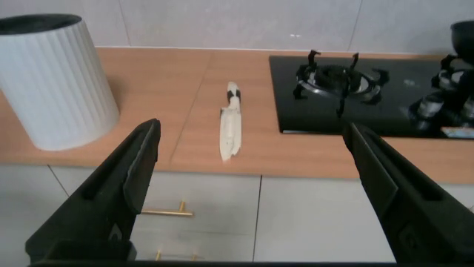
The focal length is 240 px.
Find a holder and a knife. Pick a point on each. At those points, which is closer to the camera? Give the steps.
Holder: pixel (55, 78), depth ≈ 36.4 cm
Knife: pixel (231, 130), depth ≈ 46.4 cm
Compare the depths: 36.4 < 46.4
Answer: holder
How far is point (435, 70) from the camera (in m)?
0.718
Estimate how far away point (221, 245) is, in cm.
63.9
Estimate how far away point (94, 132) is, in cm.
44.5
